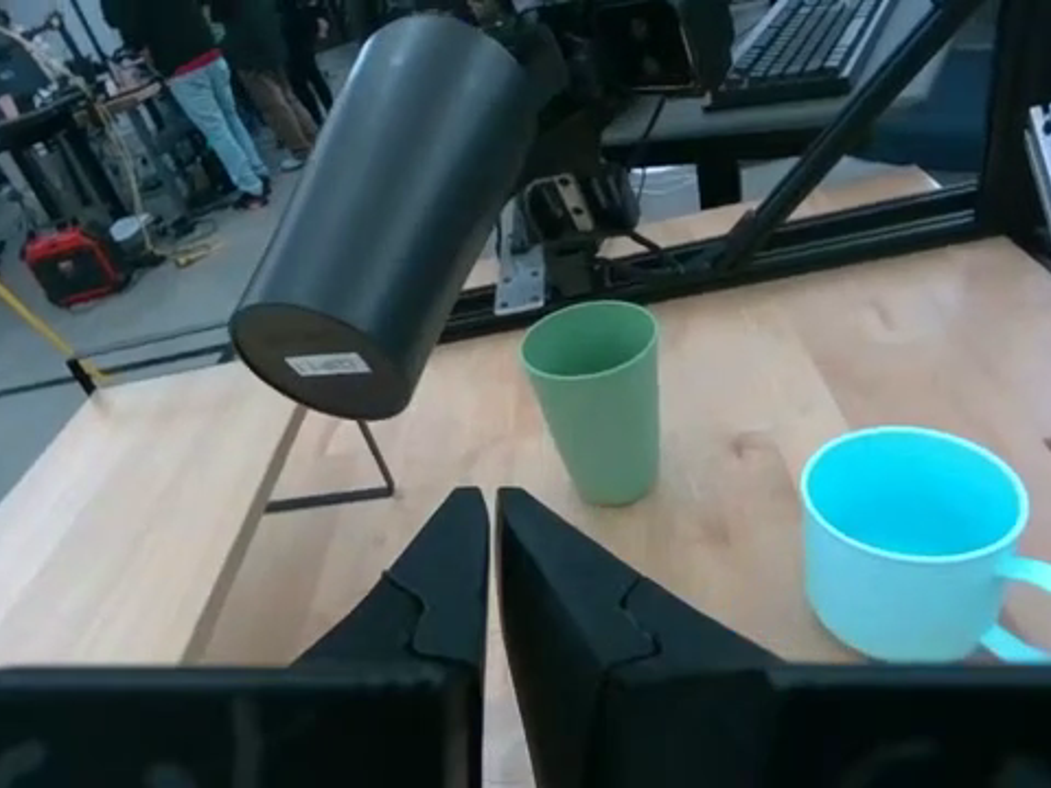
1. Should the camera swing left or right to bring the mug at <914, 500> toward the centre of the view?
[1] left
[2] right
2
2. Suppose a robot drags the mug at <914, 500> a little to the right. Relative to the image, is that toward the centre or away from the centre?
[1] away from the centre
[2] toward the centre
1
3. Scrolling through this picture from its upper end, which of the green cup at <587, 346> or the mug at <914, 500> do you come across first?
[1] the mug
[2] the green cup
2
